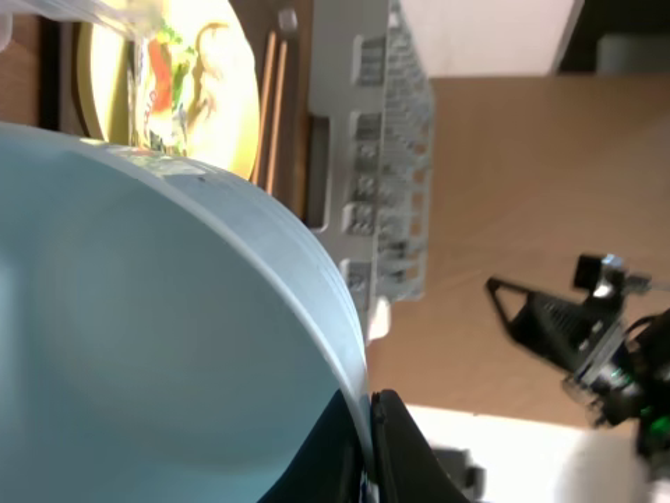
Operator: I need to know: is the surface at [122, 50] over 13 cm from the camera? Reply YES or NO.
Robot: YES.
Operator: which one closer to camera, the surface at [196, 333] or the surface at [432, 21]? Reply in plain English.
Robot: The surface at [196, 333] is closest.
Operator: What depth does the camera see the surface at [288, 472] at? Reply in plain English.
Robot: 6.4 cm from the camera.
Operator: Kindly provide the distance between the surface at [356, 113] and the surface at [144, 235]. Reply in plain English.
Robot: About 48.2 cm.
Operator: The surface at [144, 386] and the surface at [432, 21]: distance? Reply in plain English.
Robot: Straight line: 92.5 cm.
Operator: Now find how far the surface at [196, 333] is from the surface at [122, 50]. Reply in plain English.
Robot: 23.0 cm
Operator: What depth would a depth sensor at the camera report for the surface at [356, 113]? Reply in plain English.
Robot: I'd say 57.1 cm.
